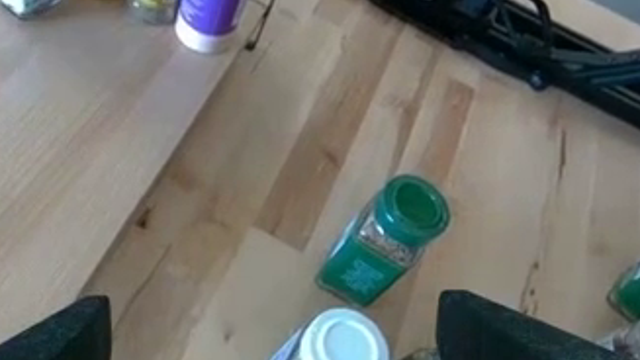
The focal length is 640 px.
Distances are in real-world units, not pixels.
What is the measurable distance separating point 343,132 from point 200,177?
142mm

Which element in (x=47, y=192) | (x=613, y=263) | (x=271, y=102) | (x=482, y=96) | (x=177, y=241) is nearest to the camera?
(x=47, y=192)

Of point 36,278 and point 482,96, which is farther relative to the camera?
point 482,96

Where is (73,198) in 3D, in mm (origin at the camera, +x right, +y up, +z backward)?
(-156, -11, -383)

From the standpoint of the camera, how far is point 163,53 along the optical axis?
0.477 m

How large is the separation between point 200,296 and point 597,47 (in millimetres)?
530

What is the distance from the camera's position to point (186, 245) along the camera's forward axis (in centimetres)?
44.7

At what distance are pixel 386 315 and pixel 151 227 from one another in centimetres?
18.3

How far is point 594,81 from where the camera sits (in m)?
0.698

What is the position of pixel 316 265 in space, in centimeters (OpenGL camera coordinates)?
(-0.4, -6.4, -47.8)

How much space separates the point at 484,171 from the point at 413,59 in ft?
0.439

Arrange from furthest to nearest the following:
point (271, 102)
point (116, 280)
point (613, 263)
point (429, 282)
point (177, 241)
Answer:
point (613, 263), point (271, 102), point (429, 282), point (177, 241), point (116, 280)

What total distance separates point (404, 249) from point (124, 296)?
18.4 centimetres

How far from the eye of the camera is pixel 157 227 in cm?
44.5

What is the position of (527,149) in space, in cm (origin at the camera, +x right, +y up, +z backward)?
(19.0, 2.8, -63.9)

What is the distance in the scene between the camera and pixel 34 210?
1.211 ft

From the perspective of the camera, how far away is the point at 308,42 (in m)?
0.613

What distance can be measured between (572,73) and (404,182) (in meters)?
0.371

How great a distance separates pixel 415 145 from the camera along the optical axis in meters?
0.586

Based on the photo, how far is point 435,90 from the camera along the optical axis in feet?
2.096

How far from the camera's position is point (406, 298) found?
49.2 centimetres

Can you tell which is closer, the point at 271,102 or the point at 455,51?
the point at 271,102

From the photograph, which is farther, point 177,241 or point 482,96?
point 482,96
